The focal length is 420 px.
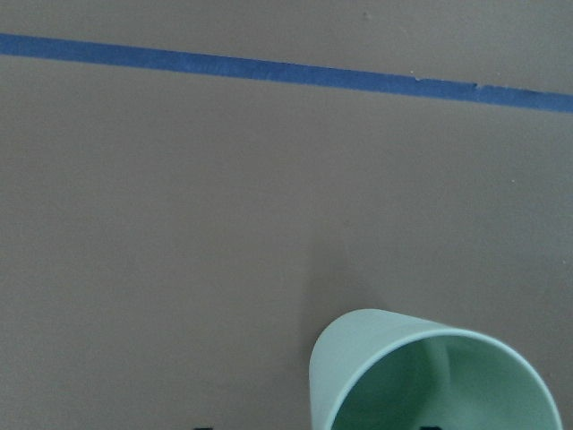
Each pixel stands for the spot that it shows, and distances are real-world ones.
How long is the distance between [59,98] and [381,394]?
0.212 meters

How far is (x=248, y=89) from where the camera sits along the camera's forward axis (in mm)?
205

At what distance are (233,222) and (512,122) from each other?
0.502 ft

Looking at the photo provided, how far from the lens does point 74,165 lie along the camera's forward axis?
0.198 m

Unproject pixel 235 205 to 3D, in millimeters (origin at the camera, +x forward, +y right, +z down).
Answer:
(204, -25, -6)

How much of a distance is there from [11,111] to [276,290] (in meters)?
0.152

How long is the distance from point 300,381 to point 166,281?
8.2 cm

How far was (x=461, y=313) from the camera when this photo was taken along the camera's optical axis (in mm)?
212

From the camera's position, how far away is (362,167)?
0.209 m

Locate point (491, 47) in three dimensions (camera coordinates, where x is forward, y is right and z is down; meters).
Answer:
(0.214, 0.106, -0.087)

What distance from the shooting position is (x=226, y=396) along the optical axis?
0.203 meters

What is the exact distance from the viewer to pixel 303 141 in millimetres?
207

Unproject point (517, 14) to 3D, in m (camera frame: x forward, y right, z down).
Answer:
(0.215, 0.121, -0.105)

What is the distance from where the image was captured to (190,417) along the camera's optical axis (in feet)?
0.662

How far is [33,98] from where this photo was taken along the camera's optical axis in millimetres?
197

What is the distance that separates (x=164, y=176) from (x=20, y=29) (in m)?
0.097

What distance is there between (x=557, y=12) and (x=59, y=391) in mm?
316

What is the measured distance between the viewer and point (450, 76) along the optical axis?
21.3 centimetres
